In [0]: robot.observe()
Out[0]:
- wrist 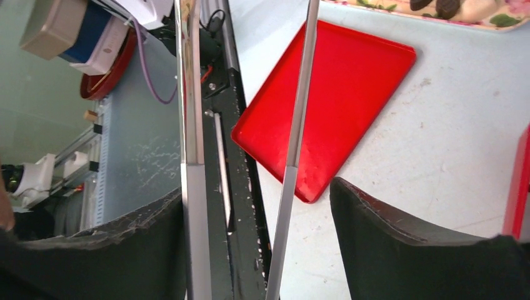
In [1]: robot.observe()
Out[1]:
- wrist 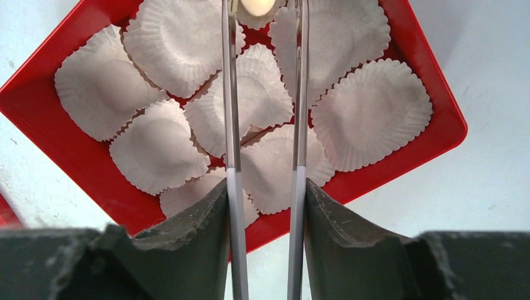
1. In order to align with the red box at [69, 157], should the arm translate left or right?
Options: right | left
left
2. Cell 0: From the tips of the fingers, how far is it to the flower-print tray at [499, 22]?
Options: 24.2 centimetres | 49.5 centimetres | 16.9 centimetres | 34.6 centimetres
34.6 centimetres
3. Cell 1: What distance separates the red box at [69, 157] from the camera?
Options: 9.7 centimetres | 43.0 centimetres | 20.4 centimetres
20.4 centimetres
